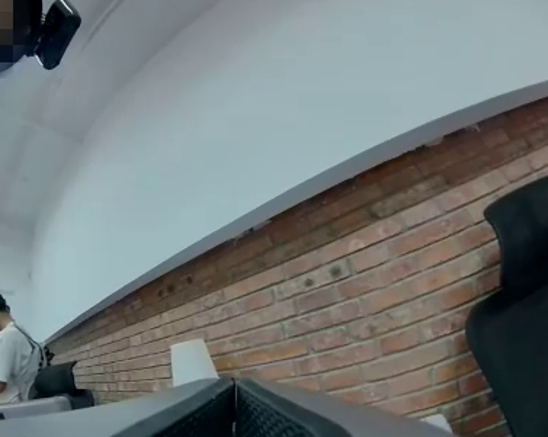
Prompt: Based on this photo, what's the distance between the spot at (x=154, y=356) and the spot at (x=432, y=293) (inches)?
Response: ~42.8 in.

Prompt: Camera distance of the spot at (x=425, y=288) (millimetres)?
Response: ~523 mm.

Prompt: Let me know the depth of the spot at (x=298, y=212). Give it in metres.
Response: ~0.731 m.

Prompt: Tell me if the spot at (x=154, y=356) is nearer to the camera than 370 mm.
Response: No.

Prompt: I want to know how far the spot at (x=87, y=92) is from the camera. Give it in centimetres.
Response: ~144.9 cm.

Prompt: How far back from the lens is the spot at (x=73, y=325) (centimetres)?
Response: ~103.4 cm.

